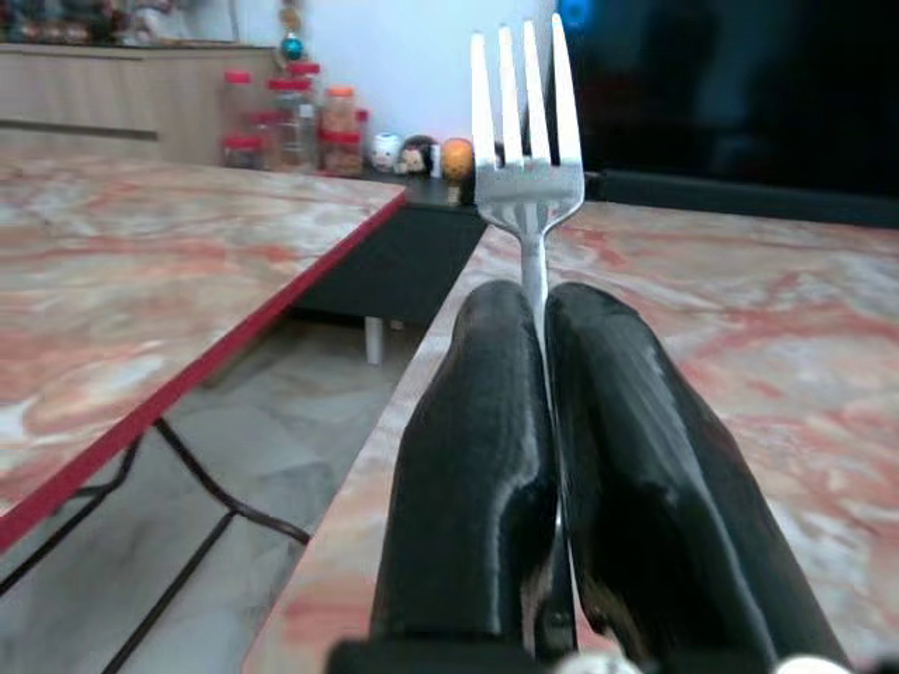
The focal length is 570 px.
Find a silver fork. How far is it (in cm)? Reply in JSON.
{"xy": [528, 195], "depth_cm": 12.4}
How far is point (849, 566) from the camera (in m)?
0.253
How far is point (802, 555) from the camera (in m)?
0.258
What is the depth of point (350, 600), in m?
0.233
